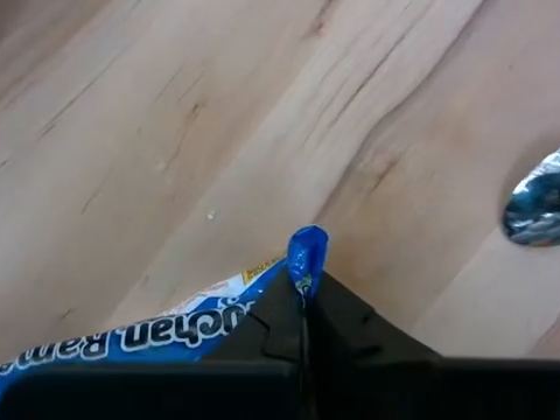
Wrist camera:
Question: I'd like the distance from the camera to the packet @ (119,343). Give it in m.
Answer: Around 0.111m.

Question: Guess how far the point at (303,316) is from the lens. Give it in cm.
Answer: Around 9.1cm.

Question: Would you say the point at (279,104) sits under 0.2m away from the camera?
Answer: Yes.

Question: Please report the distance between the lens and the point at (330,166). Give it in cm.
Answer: Around 12.4cm.

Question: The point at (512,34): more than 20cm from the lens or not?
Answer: No.

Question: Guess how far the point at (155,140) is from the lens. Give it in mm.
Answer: Around 114mm.

